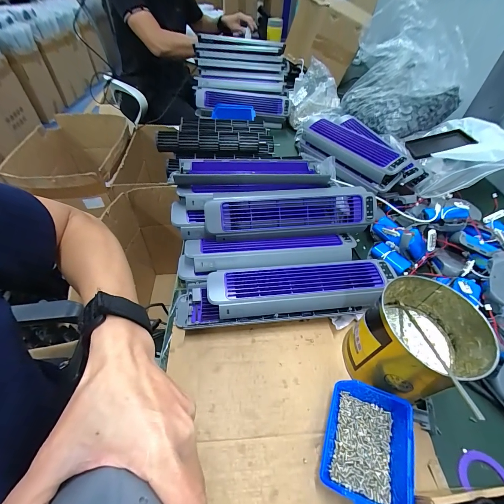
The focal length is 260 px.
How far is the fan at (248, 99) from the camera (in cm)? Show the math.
Opposite edges: (195, 98), (288, 107)
Physical size ≈ 29.4 cm
Size in the image = √((288 - 195)² + (107 - 98)²) = 93 px
Depth = focal length × physical size / size in the image = 260 × 29.4 / 93 = 82.2 cm
